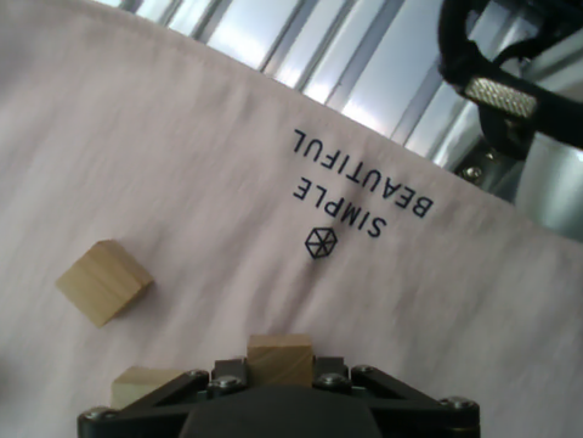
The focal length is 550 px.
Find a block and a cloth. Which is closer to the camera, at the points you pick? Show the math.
Block: pixel (106, 280), depth ≈ 25.8 cm
Cloth: pixel (89, 133), depth ≈ 28.7 cm
Depths: 25.8 < 28.7
Closer: block
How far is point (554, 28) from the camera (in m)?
0.300
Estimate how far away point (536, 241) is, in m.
0.290
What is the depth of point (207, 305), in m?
0.287
